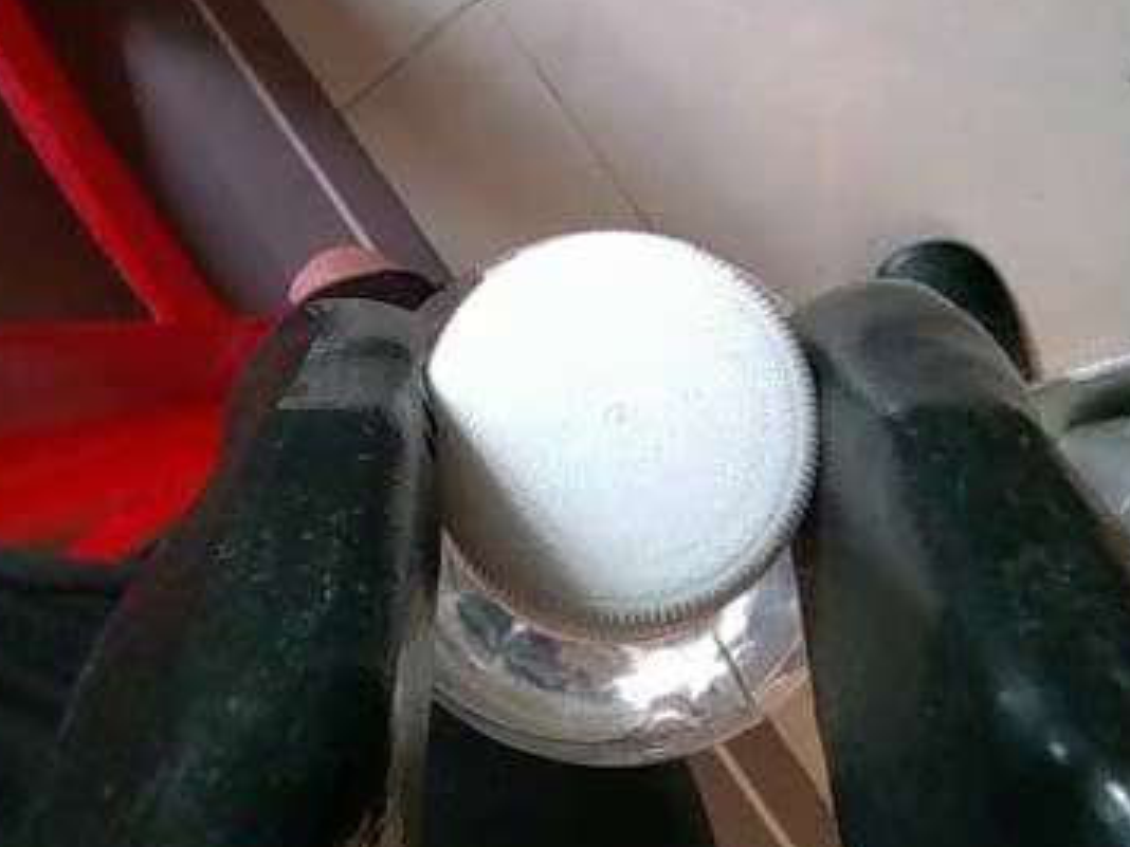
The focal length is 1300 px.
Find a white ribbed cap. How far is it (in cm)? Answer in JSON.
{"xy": [620, 382], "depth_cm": 8.8}
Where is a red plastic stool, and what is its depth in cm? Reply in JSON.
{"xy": [42, 436], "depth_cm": 45.6}
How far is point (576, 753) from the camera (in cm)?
10.7
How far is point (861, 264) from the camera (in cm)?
64.8
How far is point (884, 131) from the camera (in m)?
0.643
